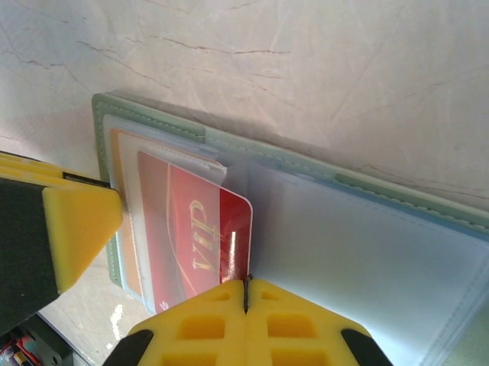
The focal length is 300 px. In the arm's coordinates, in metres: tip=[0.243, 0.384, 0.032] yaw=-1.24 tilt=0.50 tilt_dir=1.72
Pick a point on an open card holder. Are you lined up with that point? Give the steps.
Open card holder: pixel (382, 252)
Where the gripper would land: (264, 272)
Offset right in the picture ~ 0.035 m
Offset up in the picture ~ 0.020 m
Picture right, in the arm's axes = (cos(yaw), sin(yaw)) = (cos(-1.24), sin(-1.24)) = (0.325, -0.946)
Picture up, in the arm's axes = (-sin(yaw), cos(yaw)) = (0.946, 0.325)
Move = offset right * picture right + offset up * picture up = 0.035 * (0.325, -0.946) + 0.020 * (0.946, 0.325) = (0.030, -0.027) m
New position = tip + move = (0.243, 0.384) + (0.030, -0.027) = (0.273, 0.357) m
Length of the move = sqrt(0.030**2 + (-0.027)**2) = 0.040 m
Lined up (within 0.02 m)? 0.040 >= 0.02, so no
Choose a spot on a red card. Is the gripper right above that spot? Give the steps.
Red card: pixel (202, 229)
Where the gripper would land: (264, 272)
Offset right in the picture ~ -0.023 m
Offset up in the picture ~ 0.012 m
Picture right, in the arm's axes = (cos(yaw), sin(yaw)) = (cos(-1.24), sin(-1.24)) = (0.325, -0.946)
Picture up, in the arm's axes = (-sin(yaw), cos(yaw)) = (0.946, 0.325)
Move = offset right * picture right + offset up * picture up = -0.023 * (0.325, -0.946) + 0.012 * (0.946, 0.325) = (0.004, 0.026) m
New position = tip + move = (0.243, 0.384) + (0.004, 0.026) = (0.247, 0.410) m
Length of the move = sqrt(0.004**2 + 0.026**2) = 0.026 m
Lined up (within 0.02 m)? 0.026 >= 0.02, so no
